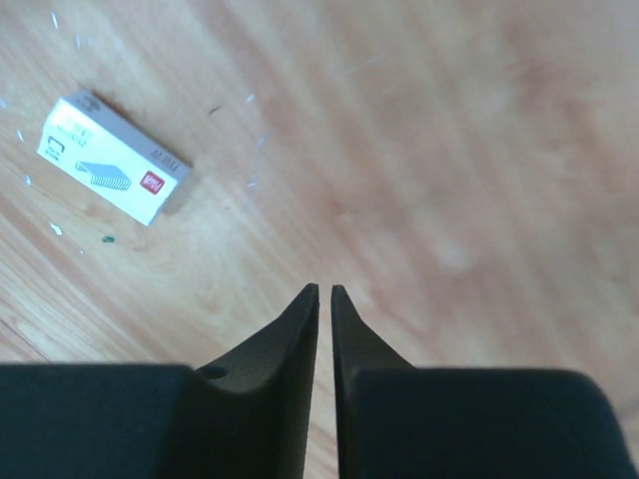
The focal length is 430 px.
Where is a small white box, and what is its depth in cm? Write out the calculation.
Location: (97, 147)
Edge pixels: (86, 185), (131, 126)
Apparent size = sqrt((131 - 86)^2 + (185 - 126)^2) = 74 px
Physical size ≈ 3.2 cm
Depth = focal length * physical size / apparent size = 430 * 3.2 / 74 = 18.6 cm
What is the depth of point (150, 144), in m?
0.189
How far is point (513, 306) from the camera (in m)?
0.238
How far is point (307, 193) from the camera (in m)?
0.207
